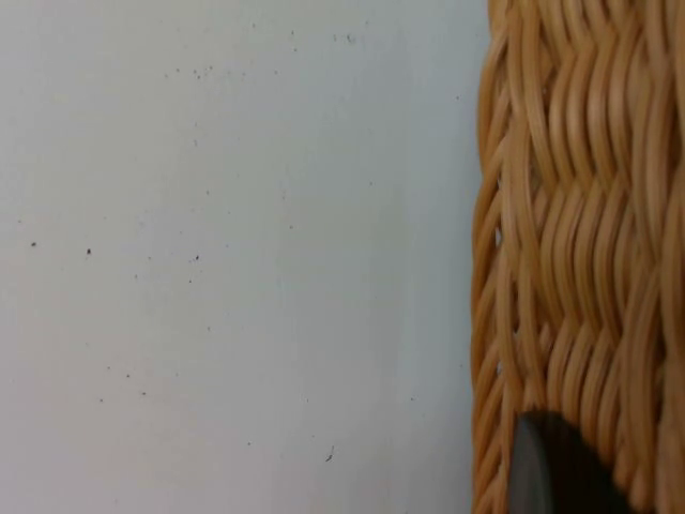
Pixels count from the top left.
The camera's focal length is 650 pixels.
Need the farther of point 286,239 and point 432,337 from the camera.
That would be point 432,337.
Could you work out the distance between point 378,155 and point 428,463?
Just about 124 mm.
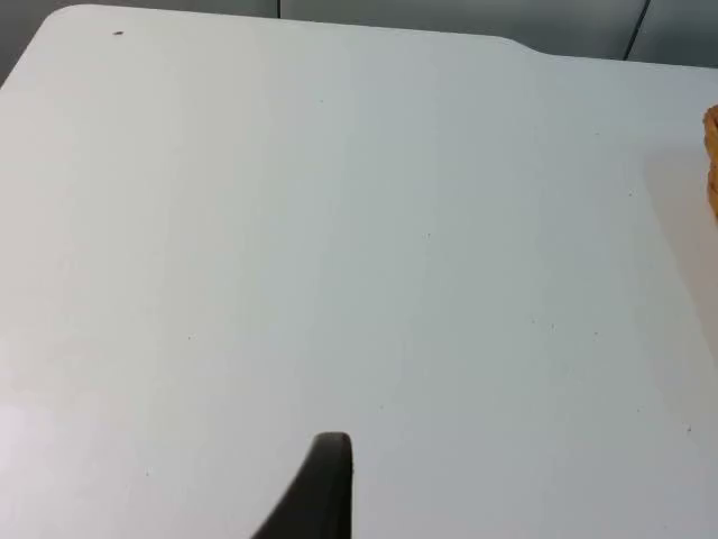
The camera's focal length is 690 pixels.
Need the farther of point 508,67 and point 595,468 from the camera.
That would be point 508,67.
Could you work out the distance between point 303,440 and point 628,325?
Just about 252 mm.
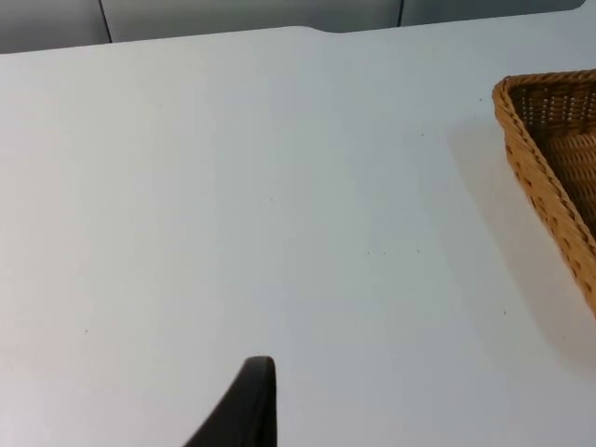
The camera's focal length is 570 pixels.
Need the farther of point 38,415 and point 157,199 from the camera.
That would be point 157,199.
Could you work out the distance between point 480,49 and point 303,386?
Just about 510 mm.
